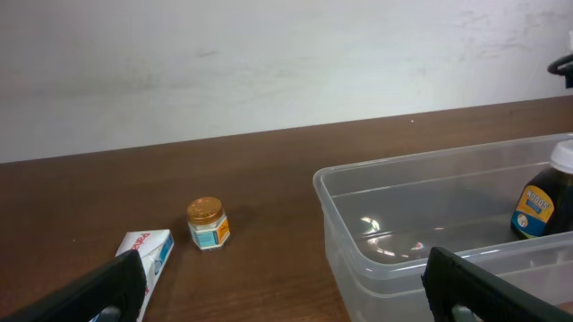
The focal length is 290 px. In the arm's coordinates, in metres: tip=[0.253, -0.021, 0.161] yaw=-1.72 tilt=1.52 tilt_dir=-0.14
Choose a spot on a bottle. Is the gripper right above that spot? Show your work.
Bottle: at (544, 201)
Spot straight below the gripper: below the image
Offset right in the image ≈ 0.248 m
Offset up in the image ≈ 0.164 m
Image right, in the arm's axes = (cos(yaw), sin(yaw)) = (cos(-1.72), sin(-1.72)) = (-0.149, -0.989)
Image up, in the arm's axes = (-sin(yaw), cos(yaw)) = (0.989, -0.149)
Move = offset right · image right + offset up · image up = 0.248 · (-0.149, -0.989) + 0.164 · (0.989, -0.149) = (0.125, -0.270) m
Goal = tip + move = (0.253, -0.021) + (0.125, -0.270) = (0.378, -0.291) m
Length of the move = √(0.125² + (-0.270)²) = 0.298 m
Lined up (within 0.02 m)? 0.298 ≥ 0.02, so no
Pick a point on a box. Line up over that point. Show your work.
Box: at (150, 252)
Spot straight below the gripper: below the image
Offset right in the image ≈ -0.144 m
Offset up in the image ≈ 0.140 m
Image right, in the arm's axes = (cos(yaw), sin(yaw)) = (cos(-1.72), sin(-1.72)) = (-0.149, -0.989)
Image up, in the arm's axes = (-sin(yaw), cos(yaw)) = (0.989, -0.149)
Move = offset right · image right + offset up · image up = -0.144 · (-0.149, -0.989) + 0.140 · (0.989, -0.149) = (0.160, 0.122) m
Goal = tip + move = (0.253, -0.021) + (0.160, 0.122) = (0.413, 0.101) m
Length of the move = √(0.160² + 0.122²) = 0.201 m
Already lined up (within 0.02 m)? 0.201 ≥ 0.02, so no
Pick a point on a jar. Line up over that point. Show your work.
Jar: at (208, 224)
Spot straight below the gripper: below the image
Offset right in the image ≈ -0.095 m
Offset up in the image ≈ 0.178 m
Image right, in the arm's axes = (cos(yaw), sin(yaw)) = (cos(-1.72), sin(-1.72)) = (-0.149, -0.989)
Image up, in the arm's axes = (-sin(yaw), cos(yaw)) = (0.989, -0.149)
Move = offset right · image right + offset up · image up = -0.095 · (-0.149, -0.989) + 0.178 · (0.989, -0.149) = (0.190, 0.067) m
Goal = tip + move = (0.253, -0.021) + (0.190, 0.067) = (0.443, 0.046) m
Length of the move = √(0.190² + 0.067²) = 0.201 m
Already lined up (within 0.02 m)? 0.201 ≥ 0.02, so no
